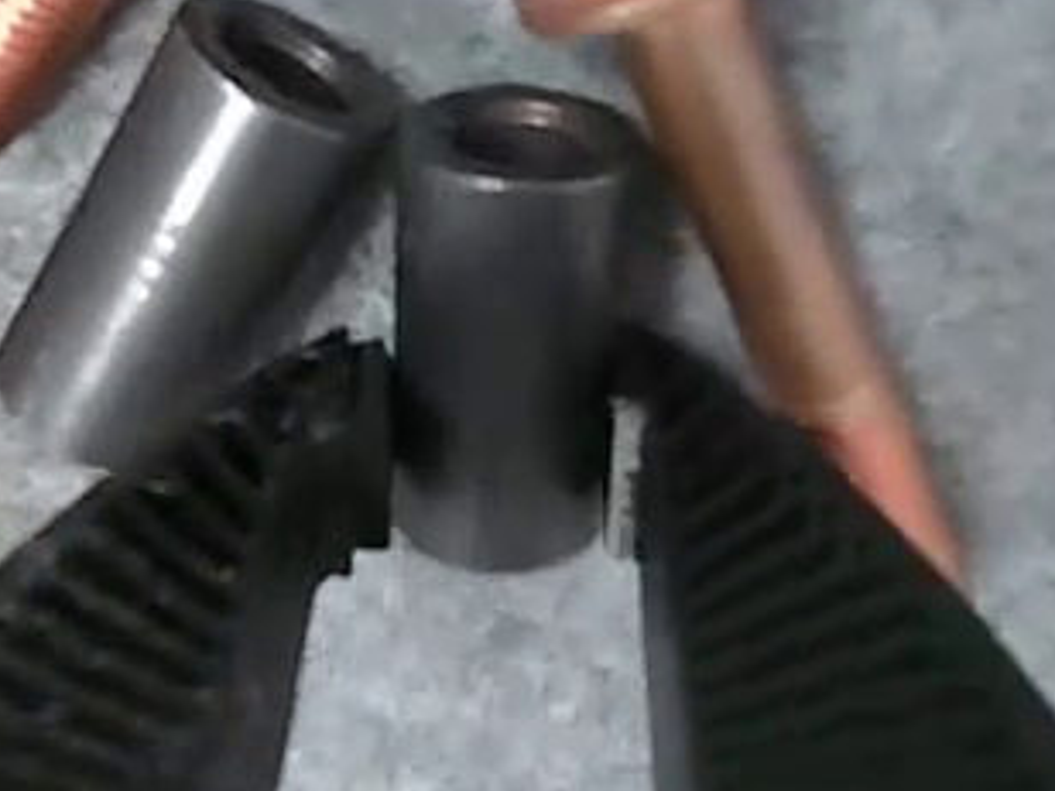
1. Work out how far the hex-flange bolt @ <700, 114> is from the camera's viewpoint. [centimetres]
11.0 centimetres
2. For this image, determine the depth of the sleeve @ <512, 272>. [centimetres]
11.1 centimetres
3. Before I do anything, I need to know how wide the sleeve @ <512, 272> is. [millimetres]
17 millimetres
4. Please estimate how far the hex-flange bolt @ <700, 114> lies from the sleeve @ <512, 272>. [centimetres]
1.7 centimetres
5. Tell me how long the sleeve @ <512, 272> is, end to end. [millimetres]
37 millimetres
